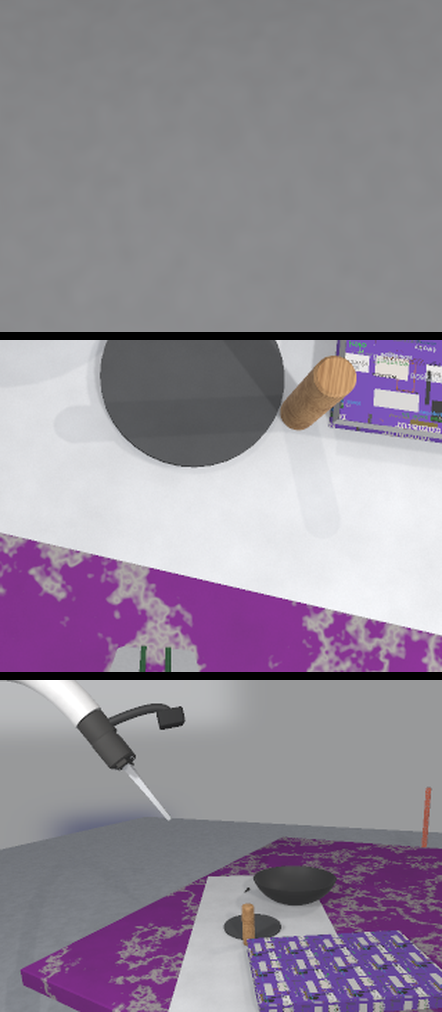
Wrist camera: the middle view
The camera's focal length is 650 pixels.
Pixel (153, 471) and the cylinder @ (318, 392): which is further from the camera? -> Pixel (153, 471).
How far are the coaster @ (191, 377) and the cylinder @ (318, 392) from each other (cm)? -> About 8.2 centimeters.
i need the depth for the coaster @ (191, 377)
Measure in cm. -> 35.3 centimeters from the camera.
What's the straight distance from pixel (257, 489) over to pixel (87, 506) (cm)? -> Straight line: 9.1 centimeters.
I'd like to know the distance between pixel (361, 377) and pixel (375, 489). Measure in cm. -> Around 6.0 centimeters, point to point.
